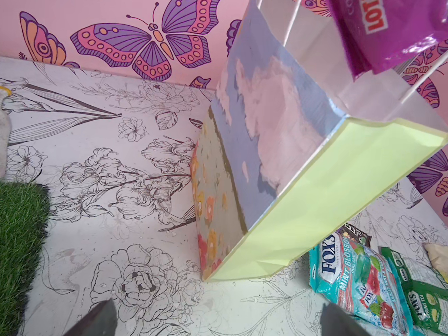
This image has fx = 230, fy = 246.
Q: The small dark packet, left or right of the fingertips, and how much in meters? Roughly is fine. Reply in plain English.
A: Maybe 0.26 m to the right.
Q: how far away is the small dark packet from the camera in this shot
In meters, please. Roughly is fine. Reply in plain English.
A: It's about 0.43 m away.
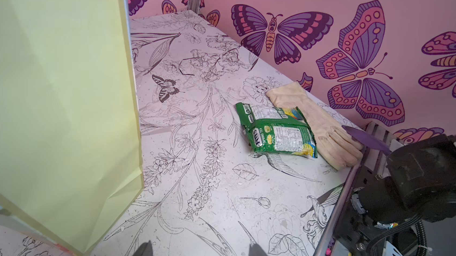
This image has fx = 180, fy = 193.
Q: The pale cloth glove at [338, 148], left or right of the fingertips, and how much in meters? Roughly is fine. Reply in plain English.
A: Maybe 0.31 m to the right.
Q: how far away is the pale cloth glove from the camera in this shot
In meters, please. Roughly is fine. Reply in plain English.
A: It's about 0.41 m away.
